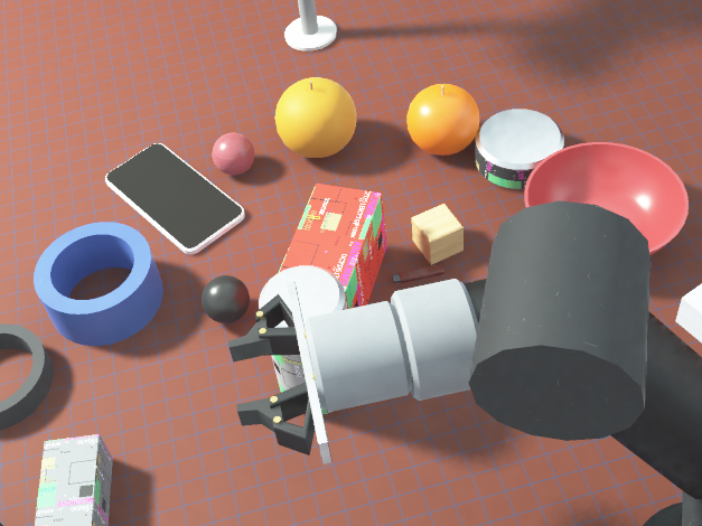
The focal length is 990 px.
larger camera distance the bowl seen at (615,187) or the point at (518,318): The bowl seen at (615,187)
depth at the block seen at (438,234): 0.892 metres
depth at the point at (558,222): 0.492 metres
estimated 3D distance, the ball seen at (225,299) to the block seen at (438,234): 0.198 metres
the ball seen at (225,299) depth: 0.862 metres
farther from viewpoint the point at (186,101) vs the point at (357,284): The point at (186,101)
